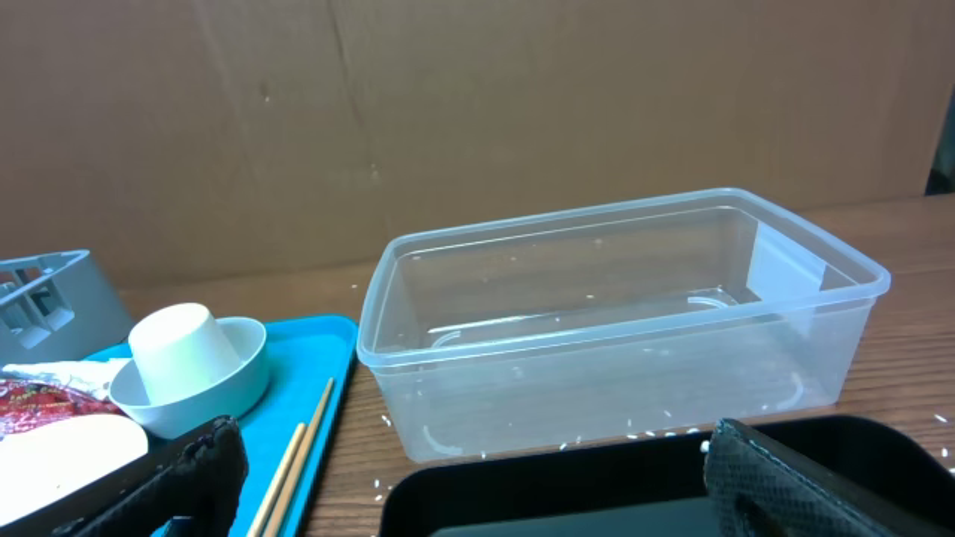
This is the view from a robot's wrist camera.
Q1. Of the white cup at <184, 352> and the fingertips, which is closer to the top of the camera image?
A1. the white cup at <184, 352>

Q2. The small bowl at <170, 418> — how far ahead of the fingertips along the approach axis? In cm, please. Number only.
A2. 20.0

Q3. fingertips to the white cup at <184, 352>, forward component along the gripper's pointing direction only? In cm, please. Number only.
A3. 22.7

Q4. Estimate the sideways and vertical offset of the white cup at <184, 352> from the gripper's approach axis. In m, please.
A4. 0.218 to the left; 0.137 down

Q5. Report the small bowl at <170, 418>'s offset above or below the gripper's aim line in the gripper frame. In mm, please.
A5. 176 down

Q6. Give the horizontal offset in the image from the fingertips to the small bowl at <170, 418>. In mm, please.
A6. 222 to the left

